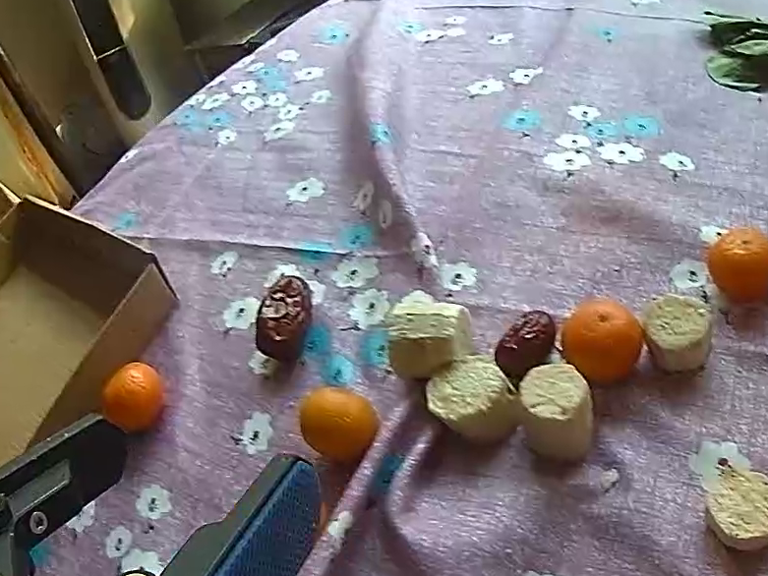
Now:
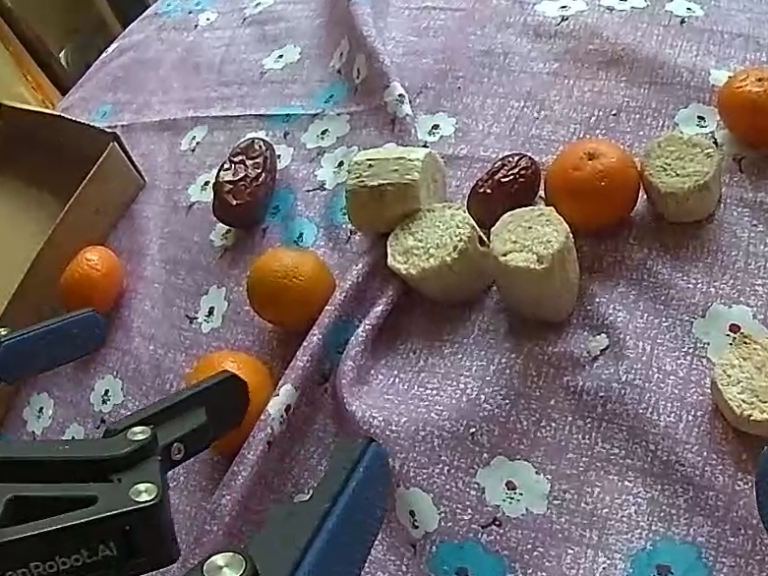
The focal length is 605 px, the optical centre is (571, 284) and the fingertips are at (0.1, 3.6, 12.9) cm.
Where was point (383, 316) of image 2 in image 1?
[424, 452]
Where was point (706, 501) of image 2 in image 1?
out of view
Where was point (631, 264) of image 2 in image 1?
[636, 409]
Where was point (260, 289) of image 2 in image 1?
[312, 424]
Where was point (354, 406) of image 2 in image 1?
[404, 530]
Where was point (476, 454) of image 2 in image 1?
[511, 570]
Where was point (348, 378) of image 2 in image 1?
[398, 506]
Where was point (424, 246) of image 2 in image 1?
[461, 394]
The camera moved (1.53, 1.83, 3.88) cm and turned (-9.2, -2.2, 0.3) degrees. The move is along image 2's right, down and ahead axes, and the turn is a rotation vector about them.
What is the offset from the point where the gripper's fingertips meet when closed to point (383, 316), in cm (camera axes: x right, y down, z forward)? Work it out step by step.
Match in image 1: (424, 452)
Lens distortion: small
With the camera's turn undone = (424, 452) rotated by (9.2, 2.2, -0.3) degrees = (453, 351)
Parallax in x = 453 - 383 = 70 px
Pixels from centre = 453 - 571 = -118 px
Depth = (focal length * move right - pixels from centre * move ahead) / parallax = (605 * 1.53 - (-118) * 3.88) / 70 = (925.65 - (-457.84)) / 70 = 1383.49 / 70 = 19.8 cm
Right of the camera ≈ -6.4 cm
Down from the camera ≈ 1.1 cm
Offset = (right, down, depth) - fingertips = (-6.4, 1.1, 19.8) - (0.1, 3.6, 12.9) = (-6.5, -2.5, 6.9) cm
Between the fingers? no
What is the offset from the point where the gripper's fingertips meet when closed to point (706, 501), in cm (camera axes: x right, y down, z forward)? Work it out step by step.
Match in image 1: out of view, so can't triangulate
Estimated depth ≈ 16.5 cm
Right of the camera ≈ 3.9 cm
Down from the camera ≈ 6.3 cm
Offset = (right, down, depth) - fingertips = (3.9, 6.3, 16.5) - (0.1, 3.6, 12.9) = (3.8, 2.7, 3.6) cm
Between the fingers? no
